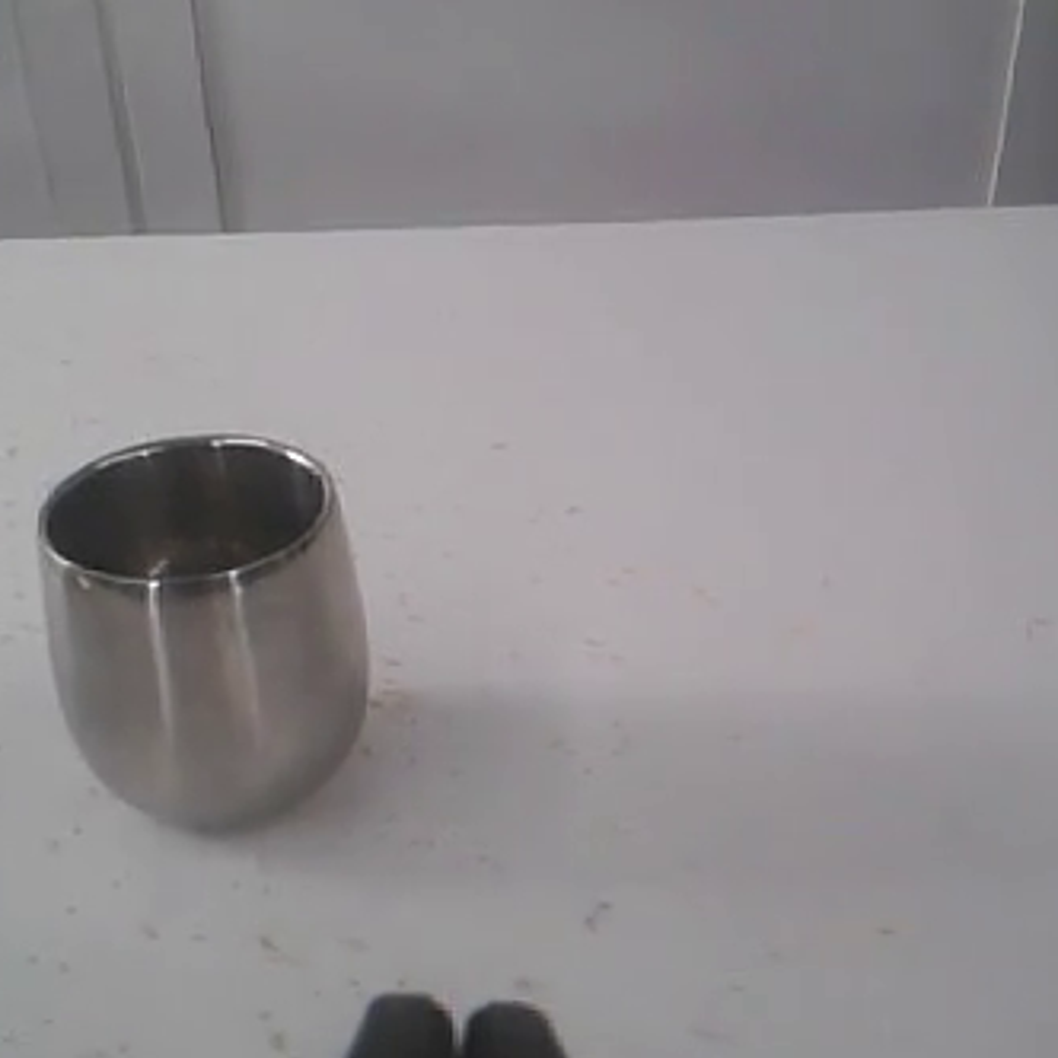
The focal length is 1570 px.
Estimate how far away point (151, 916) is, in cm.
37.0
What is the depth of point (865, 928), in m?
0.352
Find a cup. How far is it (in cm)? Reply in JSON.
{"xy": [205, 632], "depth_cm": 35.3}
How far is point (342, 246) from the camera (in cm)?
69.8
